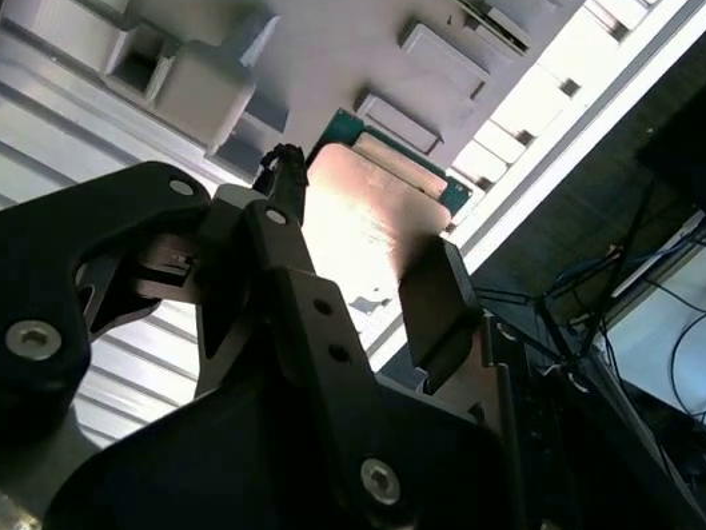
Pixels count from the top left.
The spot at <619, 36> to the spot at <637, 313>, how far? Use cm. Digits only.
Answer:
116.6
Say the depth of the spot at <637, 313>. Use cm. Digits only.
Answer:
132.4
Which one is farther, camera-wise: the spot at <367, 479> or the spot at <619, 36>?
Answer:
spot at <619, 36>
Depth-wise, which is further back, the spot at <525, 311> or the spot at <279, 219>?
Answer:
spot at <525, 311>
